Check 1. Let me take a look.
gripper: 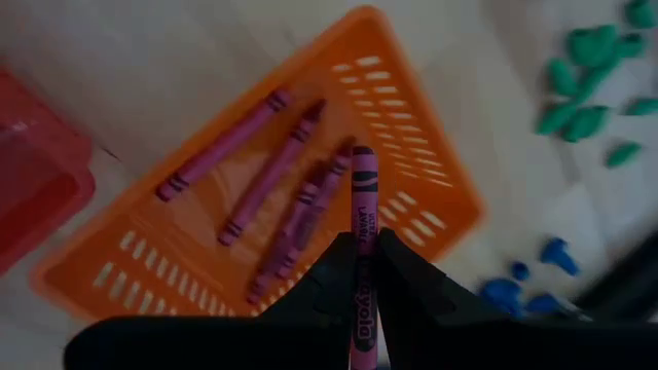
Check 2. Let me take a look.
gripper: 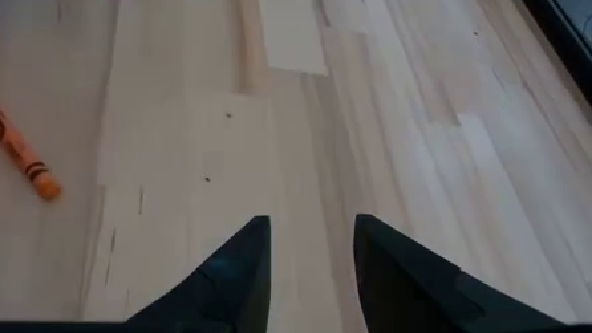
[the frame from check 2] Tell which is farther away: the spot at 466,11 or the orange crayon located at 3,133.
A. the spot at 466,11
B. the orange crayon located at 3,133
A
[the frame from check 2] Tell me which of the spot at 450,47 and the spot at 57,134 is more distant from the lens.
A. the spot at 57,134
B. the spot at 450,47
B
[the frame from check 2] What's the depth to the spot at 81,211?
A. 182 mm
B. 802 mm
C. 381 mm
A
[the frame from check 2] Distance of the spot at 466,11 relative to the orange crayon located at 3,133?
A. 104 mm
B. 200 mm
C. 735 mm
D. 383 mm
D
